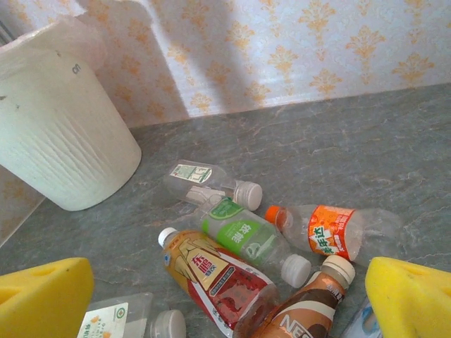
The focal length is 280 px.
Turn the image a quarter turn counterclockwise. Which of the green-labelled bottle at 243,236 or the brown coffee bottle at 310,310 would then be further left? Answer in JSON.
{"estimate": "the green-labelled bottle"}
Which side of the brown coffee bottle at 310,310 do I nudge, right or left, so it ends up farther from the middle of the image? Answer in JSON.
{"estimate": "left"}
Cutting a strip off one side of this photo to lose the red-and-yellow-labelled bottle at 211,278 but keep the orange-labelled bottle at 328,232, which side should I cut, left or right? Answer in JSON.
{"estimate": "left"}
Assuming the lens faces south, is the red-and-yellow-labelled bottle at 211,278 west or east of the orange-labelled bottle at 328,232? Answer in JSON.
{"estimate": "east"}
